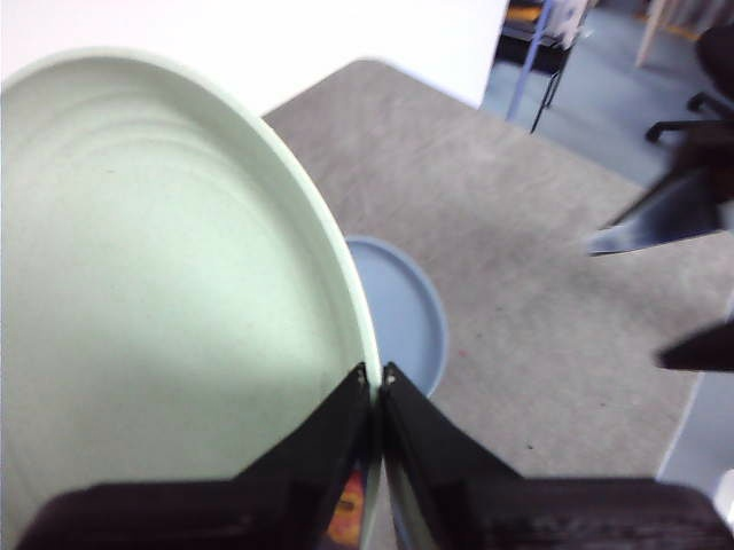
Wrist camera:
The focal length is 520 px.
[INFO] camera depth of point [26, 519]: 7.2in
[INFO] the green plate located at [149, 309] distance to camera: 6.8in
[INFO] lens-to-point [155, 232] distance: 6.7in
